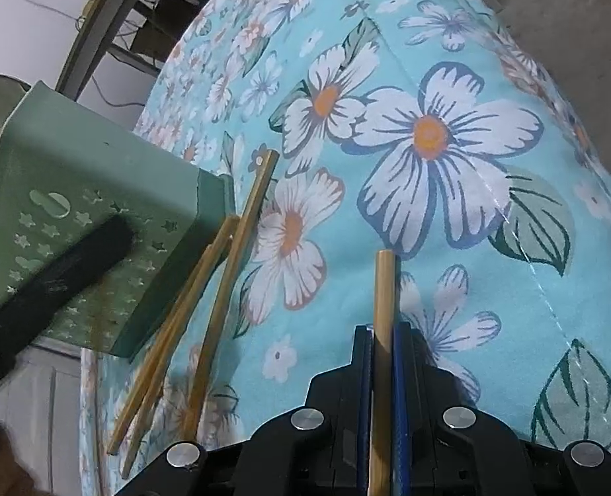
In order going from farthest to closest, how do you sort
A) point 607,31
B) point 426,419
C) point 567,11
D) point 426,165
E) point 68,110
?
1. point 567,11
2. point 607,31
3. point 68,110
4. point 426,165
5. point 426,419

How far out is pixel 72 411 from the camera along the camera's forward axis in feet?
4.766

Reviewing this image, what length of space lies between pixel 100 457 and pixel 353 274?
1.210 feet

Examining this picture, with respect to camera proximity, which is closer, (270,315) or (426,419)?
(426,419)

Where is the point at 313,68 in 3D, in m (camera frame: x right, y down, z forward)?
(0.001, -0.093, 0.197)

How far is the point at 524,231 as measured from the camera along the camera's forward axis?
0.312 ft

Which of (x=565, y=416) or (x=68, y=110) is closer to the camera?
(x=565, y=416)

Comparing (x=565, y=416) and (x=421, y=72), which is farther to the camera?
(x=421, y=72)

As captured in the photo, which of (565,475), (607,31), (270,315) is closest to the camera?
(565,475)

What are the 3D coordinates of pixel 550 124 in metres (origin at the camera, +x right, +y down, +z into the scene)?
(0.079, -0.041, 0.111)

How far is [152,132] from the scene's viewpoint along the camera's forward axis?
0.526 m

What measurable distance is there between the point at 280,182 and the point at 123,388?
0.235 m

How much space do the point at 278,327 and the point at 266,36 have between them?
0.725ft

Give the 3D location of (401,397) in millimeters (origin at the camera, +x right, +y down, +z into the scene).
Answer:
(20, 34, 85)

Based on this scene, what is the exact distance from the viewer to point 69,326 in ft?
0.893

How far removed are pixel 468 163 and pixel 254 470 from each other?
0.324 ft

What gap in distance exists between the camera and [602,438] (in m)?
0.067

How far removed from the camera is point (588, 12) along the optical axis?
57.6cm

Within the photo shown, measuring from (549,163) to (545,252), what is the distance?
3.0 cm

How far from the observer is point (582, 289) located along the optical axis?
81mm

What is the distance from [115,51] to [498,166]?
5.563 ft

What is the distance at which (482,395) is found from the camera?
0.090m

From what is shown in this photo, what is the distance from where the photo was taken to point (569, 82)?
584 mm
